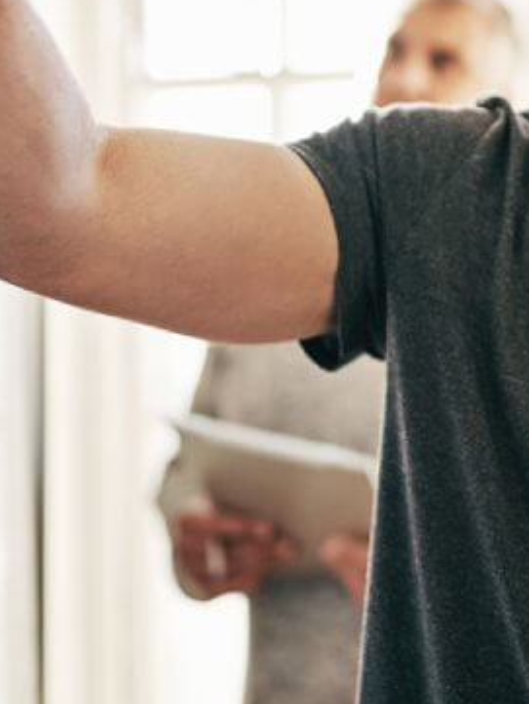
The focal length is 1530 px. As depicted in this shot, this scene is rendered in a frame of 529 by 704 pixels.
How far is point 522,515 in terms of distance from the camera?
104 centimetres

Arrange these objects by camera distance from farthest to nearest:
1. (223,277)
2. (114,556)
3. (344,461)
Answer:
(114,556)
(344,461)
(223,277)

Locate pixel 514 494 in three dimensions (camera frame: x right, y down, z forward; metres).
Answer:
(0.17, 0.10, 1.04)

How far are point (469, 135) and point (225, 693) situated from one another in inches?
67.5

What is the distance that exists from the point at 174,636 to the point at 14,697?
95cm

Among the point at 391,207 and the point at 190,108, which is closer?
the point at 391,207

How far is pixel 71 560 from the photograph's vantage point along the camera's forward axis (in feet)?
8.04

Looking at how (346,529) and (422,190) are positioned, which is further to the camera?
(346,529)

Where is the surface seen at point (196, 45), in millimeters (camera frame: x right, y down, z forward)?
(-118, -526, 2607)

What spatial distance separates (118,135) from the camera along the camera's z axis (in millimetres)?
939

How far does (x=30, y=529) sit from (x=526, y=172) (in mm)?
1148

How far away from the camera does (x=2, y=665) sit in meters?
1.55

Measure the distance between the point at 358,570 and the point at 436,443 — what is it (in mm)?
759

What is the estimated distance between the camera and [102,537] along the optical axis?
2528 millimetres

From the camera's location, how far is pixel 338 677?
1.88 metres

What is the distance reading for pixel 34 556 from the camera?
2161mm

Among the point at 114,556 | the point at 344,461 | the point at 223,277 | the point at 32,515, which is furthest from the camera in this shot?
the point at 114,556

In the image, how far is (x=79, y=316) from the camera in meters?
2.44

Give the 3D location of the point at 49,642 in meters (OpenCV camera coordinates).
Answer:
(-0.32, 0.44, 2.39)

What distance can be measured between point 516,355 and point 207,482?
0.85m

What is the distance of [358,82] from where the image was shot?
8.38 ft

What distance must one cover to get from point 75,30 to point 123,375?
574 mm

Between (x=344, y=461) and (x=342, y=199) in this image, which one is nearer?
(x=342, y=199)
